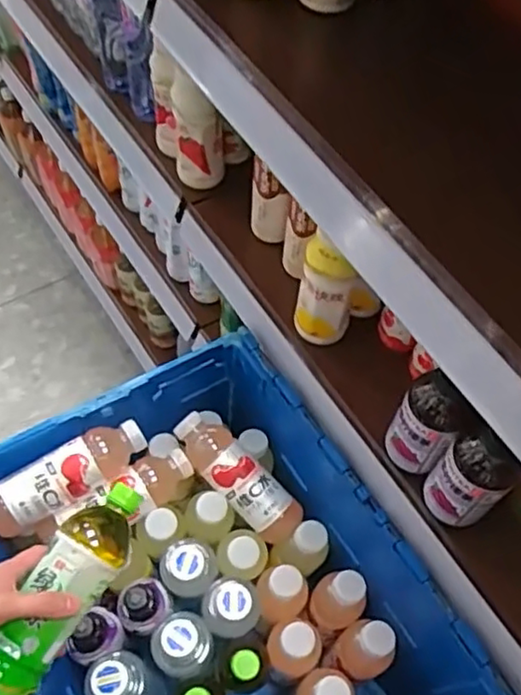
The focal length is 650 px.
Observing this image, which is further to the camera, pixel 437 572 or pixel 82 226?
pixel 82 226

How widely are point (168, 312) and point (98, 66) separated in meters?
0.470

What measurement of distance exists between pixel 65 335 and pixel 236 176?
98.3 centimetres

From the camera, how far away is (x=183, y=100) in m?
0.876

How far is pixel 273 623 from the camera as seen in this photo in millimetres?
788

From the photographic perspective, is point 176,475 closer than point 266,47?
No

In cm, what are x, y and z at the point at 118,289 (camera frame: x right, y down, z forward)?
(-34.6, -13.0, 163.7)

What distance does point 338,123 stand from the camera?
759 millimetres

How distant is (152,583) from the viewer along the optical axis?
30.47 inches

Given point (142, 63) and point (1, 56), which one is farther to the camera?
point (1, 56)

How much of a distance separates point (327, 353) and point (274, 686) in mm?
474

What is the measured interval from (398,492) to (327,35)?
0.490m

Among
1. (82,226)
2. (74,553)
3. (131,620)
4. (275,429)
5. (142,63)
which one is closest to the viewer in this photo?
(74,553)

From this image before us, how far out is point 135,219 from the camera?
139.3 centimetres

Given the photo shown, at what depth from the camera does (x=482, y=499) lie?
2.042ft

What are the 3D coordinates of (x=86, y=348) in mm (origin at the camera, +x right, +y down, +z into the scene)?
(-462, 14, 1772)

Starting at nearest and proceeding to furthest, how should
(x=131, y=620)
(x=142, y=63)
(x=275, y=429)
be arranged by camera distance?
(x=131, y=620)
(x=275, y=429)
(x=142, y=63)

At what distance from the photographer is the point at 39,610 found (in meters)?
0.505

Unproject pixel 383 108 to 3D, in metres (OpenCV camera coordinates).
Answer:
(0.135, -0.255, 0.738)

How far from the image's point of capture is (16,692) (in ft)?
1.639

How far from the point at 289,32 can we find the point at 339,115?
3.86 inches

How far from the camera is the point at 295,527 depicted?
82.1cm

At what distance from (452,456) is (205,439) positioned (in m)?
0.325
